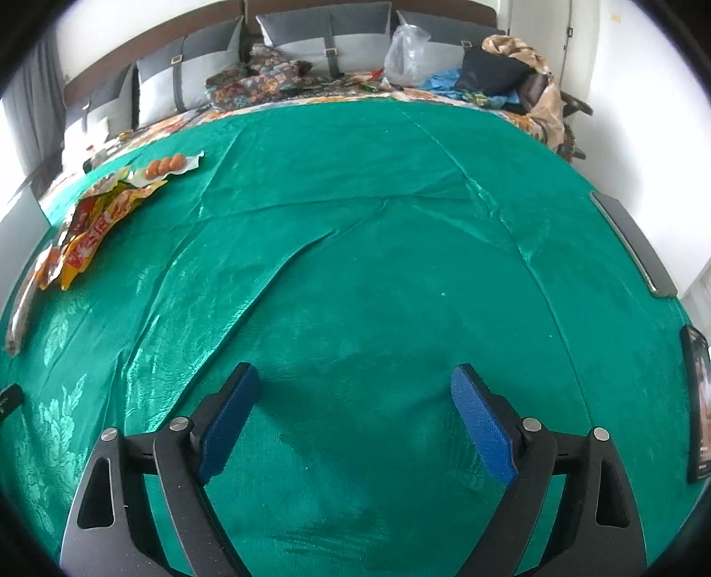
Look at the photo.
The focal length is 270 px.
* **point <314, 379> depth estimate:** 11.8 cm.
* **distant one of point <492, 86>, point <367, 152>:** Point <492, 86>.
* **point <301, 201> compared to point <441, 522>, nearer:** Point <441, 522>.
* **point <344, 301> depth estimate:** 14.3 cm.
